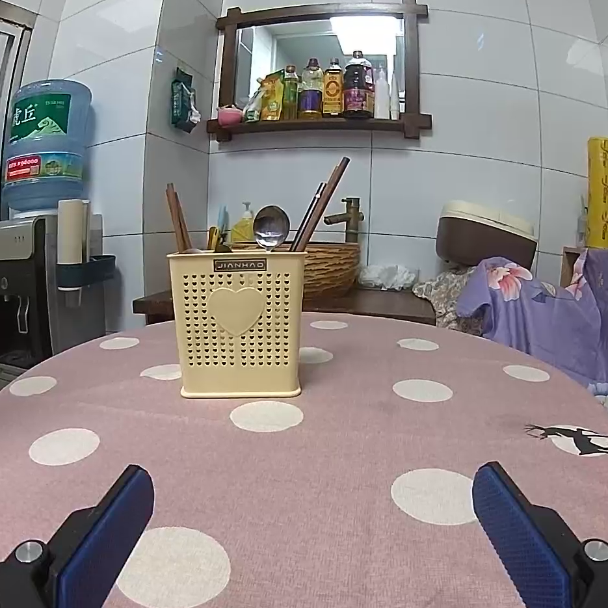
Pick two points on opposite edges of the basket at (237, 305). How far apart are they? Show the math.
Real size ~ 12.9 cm
Opposite edges: (175, 324), (300, 323)
Size in pixels = sqrt((300 - 175)**2 + (324 - 323)**2) = 125 px
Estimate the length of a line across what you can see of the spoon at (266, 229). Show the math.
Real size ~ 4.7 cm
Opposite edges: (255, 241), (284, 212)
Size in pixels = sqrt((284 - 255)**2 + (241 - 212)**2) = 41 px
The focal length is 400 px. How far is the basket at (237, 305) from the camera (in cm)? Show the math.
Depth = focal length * real size / size in pixels = 400 * 12.9 / 125 = 41.3 cm
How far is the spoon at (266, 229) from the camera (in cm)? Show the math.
Depth = focal length * real size / size in pixels = 400 * 4.7 / 41 = 45.9 cm
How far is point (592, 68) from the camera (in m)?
0.907
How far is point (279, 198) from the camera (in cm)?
131.6
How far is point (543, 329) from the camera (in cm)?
76.7
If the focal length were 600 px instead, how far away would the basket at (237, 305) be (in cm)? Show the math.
Depth = focal length * real size / size in pixels = 600 * 12.9 / 125 = 61.9 cm
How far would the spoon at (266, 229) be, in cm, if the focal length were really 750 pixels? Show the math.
Depth = focal length * real size / size in pixels = 750 * 4.7 / 41 = 86.0 cm
